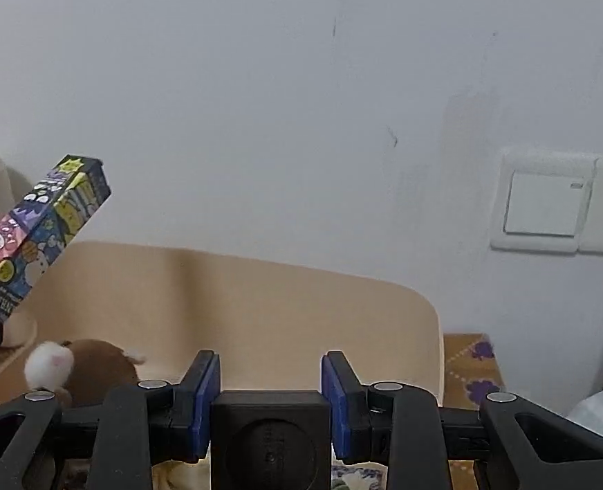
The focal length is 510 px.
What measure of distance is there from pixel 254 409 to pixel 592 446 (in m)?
0.071

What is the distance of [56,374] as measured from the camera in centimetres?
26.6

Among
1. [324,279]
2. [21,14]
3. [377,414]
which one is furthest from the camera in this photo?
[21,14]

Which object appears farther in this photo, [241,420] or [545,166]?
[545,166]

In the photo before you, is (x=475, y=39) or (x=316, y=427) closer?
(x=316, y=427)

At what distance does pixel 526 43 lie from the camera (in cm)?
35.8

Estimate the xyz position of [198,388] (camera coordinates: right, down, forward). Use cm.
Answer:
(-2.2, 3.1, 10.6)

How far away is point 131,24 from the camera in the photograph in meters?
0.371

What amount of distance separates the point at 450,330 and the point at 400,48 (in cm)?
26.2

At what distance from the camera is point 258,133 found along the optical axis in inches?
16.02

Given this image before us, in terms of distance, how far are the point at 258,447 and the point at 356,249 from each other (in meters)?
0.342

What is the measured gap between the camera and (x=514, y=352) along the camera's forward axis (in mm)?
482

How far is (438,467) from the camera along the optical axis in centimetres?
6.9

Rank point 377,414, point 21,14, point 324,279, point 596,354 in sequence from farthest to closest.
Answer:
point 596,354 → point 21,14 → point 324,279 → point 377,414

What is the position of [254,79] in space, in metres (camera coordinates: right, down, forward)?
(-0.036, -0.129, 0.388)

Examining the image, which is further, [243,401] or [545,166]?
[545,166]

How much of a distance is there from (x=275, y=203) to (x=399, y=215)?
0.343 feet

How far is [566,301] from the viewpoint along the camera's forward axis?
0.454 metres

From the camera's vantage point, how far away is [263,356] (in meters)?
0.382

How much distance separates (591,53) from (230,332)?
36.7 cm

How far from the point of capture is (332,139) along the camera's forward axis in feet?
1.328

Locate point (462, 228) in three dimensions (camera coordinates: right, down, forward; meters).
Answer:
(0.139, -0.015, 0.430)
